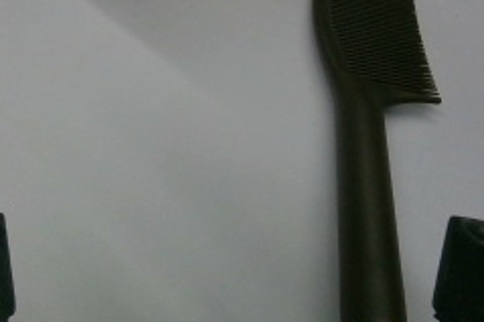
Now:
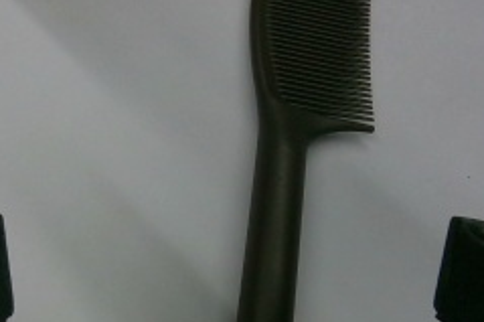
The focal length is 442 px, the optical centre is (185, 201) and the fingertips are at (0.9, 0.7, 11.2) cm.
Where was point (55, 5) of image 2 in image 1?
[140, 17]
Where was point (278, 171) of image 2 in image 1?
[362, 126]
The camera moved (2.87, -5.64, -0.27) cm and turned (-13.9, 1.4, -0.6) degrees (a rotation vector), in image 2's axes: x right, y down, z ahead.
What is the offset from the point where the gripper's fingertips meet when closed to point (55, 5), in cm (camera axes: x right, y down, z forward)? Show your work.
In image 1: (140, 17)
Lens distortion: small
Without the rotation = (140, 17) rotated by (13.9, -1.4, 0.6) degrees = (124, -128)
Shift in y = -128 − 5 = -133 px
Pixels from centre = -128 − 201 = -329 px
Depth = (focal length × move down − pixels from centre × move ahead) ÷ shift = (442 × (-5.64) − (-329) × (-0.27)) ÷ (-133) = (-2492.88 − 88.83) ÷ (-133) = -2581.71 ÷ (-133) = 19.4 cm
Right of the camera = (x − centre x) × depth ÷ focal length = (55 − 185) × 19.4 ÷ 442 = -5.7 cm
Down from the camera = (y − centre y) × depth ÷ focal length = (5 − 201) × 19.4 ÷ 442 = -8.6 cm
From the fingertips = (right, down, depth) − fingertips = (-5.7, -8.6, 19.4) − (0.9, 0.7, 11.2) = (-6.6, -9.3, 8.2) cm
Between the fingers? no
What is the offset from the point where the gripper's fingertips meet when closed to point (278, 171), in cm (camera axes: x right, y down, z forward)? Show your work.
In image 1: (362, 126)
Lens distortion: small
Without the rotation = (362, 126) rotated by (13.9, -1.4, 0.6) degrees = (364, 12)
Shift in y = 12 − 171 = -159 px
Pixels from centre = 12 − 201 = -189 px
Depth = (focal length × move down − pixels from centre × move ahead) ÷ shift = (442 × (-5.64) − (-189) × (-0.27)) ÷ (-159) = (-2492.88 − 51.03) ÷ (-159) = -2543.91 ÷ (-159) = 16.0 cm
Right of the camera = (x − centre x) × depth ÷ focal length = (278 − 185) × 16.0 ÷ 442 = 3.4 cm
Down from the camera = (y − centre y) × depth ÷ focal length = (171 − 201) × 16.0 ÷ 442 = -1.1 cm
From the fingertips = (right, down, depth) − fingertips = (3.4, -1.1, 16.0) − (0.9, 0.7, 11.2) = (2.5, -1.8, 4.8) cm
Between the fingers? no
